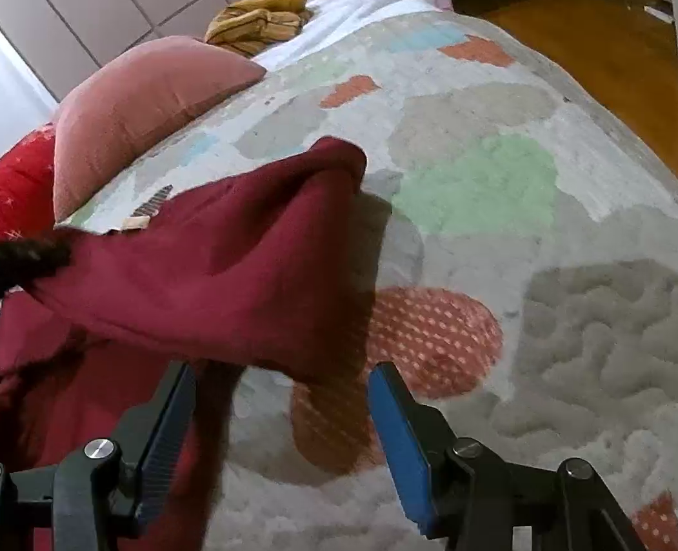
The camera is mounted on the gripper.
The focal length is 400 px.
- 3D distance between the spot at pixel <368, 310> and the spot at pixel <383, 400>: 8.3 cm
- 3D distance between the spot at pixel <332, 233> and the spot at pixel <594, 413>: 14.3 cm
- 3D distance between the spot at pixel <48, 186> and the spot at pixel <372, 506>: 83.9 cm
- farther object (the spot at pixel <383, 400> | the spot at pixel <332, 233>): The spot at pixel <332, 233>
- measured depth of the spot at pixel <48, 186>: 64.4 cm
